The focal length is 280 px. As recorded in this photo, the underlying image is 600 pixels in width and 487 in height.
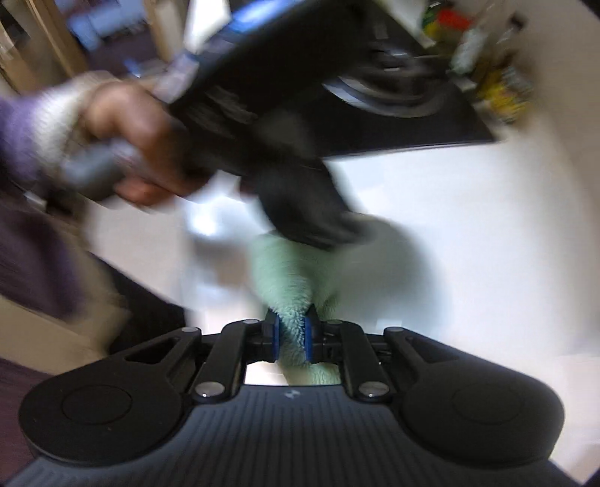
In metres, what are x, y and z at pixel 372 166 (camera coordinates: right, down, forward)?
(0.112, -0.100, 0.357)

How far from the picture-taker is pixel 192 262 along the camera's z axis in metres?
0.312

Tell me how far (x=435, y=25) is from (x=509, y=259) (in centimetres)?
50.4

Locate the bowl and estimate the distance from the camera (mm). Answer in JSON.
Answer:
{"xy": [379, 255], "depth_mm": 314}

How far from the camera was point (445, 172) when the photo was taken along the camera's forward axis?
0.356 metres

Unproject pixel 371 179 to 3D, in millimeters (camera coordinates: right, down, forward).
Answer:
(108, -81, 350)

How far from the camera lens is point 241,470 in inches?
1.31

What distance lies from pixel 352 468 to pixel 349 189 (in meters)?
0.333

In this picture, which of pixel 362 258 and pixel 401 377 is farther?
pixel 362 258

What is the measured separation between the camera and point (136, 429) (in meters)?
0.038

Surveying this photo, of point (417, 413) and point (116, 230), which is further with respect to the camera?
point (116, 230)

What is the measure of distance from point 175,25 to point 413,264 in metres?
2.104

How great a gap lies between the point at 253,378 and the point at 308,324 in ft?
0.660

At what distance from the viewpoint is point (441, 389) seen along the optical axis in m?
0.050

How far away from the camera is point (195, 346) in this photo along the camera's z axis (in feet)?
0.261

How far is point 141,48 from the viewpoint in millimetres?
1671

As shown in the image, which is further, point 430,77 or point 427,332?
point 430,77

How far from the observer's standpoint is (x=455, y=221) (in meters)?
0.329
